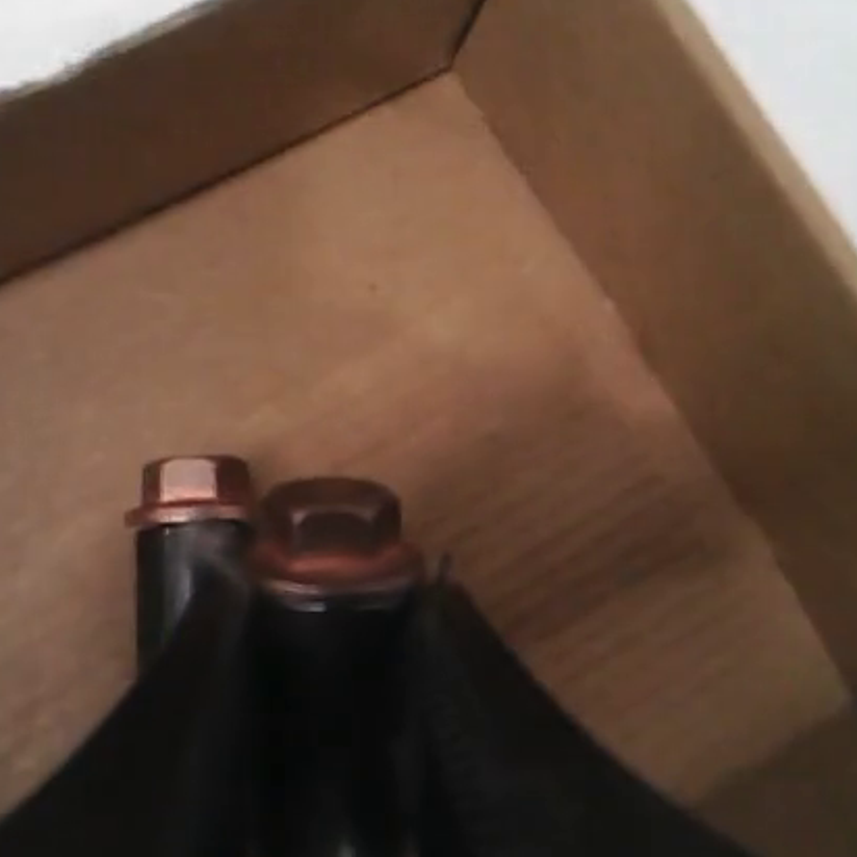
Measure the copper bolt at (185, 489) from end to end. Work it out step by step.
True size ≈ 1.5 cm
Edges: (142, 493), (250, 484)
Size in the image = sqrt((250 - 142)^2 + (493 - 484)^2) = 108 px
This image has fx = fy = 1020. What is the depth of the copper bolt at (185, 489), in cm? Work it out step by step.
Distance from the camera = focal length * true size / size in the image = 1020 * 1.5 / 108 = 14.2 cm
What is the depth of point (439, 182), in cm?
17.6
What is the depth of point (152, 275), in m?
0.168
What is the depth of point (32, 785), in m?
0.151
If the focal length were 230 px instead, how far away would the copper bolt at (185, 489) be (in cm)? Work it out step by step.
Distance from the camera = focal length * true size / size in the image = 230 * 1.5 / 108 = 3.2 cm
